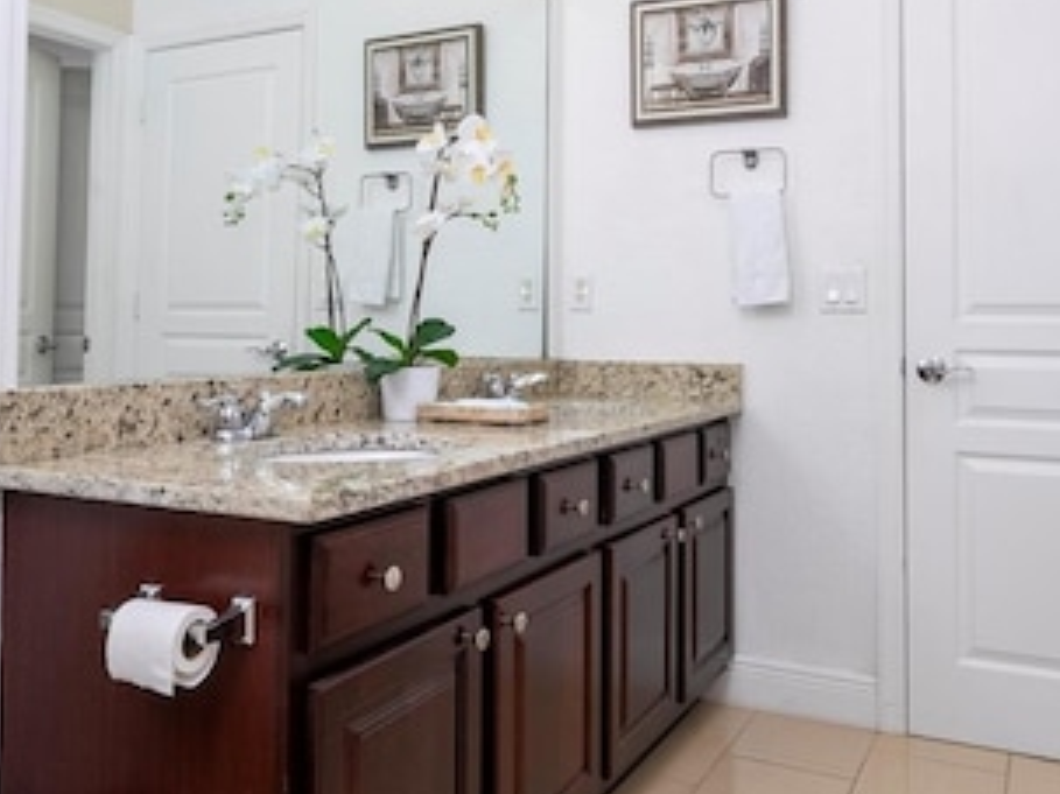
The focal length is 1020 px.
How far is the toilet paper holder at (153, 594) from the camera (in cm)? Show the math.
Edges: (100, 612), (257, 624)
Physical size ≈ 18.7 cm
Size in pixels = √((257 − 100)² + (624 − 612)²) = 157 px
Distance = focal length × physical size / size in pixels = 1020 × 18.7 / 157 = 121.5 cm
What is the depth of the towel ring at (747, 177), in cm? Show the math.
Edges: (707, 176), (788, 169)
Physical size ≈ 22.1 cm
Size in pixels = √((788 − 707)² + (176 − 169)²) = 81 px
Distance = focal length × physical size / size in pixels = 1020 × 22.1 / 81 = 278.3 cm
